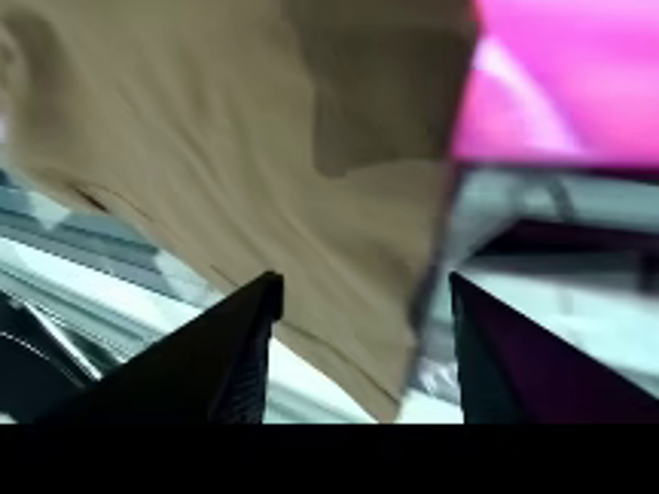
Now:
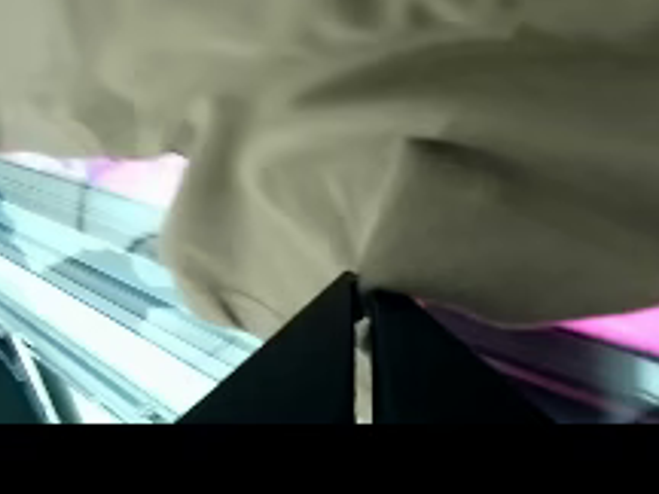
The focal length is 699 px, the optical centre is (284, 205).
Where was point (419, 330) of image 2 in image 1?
on the gripper
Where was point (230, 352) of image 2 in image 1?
[167, 260]
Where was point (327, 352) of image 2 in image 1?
on the gripper
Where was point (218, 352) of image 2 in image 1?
[159, 263]
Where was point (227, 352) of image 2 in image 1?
[164, 261]
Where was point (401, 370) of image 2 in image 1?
on the gripper
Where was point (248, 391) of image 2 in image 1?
on the gripper
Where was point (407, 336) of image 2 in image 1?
on the gripper
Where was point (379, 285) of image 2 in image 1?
on the gripper
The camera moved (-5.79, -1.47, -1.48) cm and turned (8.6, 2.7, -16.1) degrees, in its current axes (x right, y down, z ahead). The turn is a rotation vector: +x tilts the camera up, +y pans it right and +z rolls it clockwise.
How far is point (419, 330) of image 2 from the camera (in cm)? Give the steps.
In image 1: it moves with the camera, so can't triangulate
Depth by eye ≈ 13.1 cm
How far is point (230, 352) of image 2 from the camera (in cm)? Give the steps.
In image 1: (167, 260)
Lens distortion: small
Without the rotation = (167, 260) rotated by (-8.6, -2.7, 16.1) degrees = (105, 327)
Shift in x = 105 − 230 = -125 px
Pixels from centre = 105 − 284 = -179 px
Depth = (focal length × move right − pixels from centre × move ahead) / shift = (699 × (-5.79) − (-179) × (-1.48)) / (-125) = (-4047.21 − 264.92) / (-125) = -4312.13 / (-125) = 34.5 cm
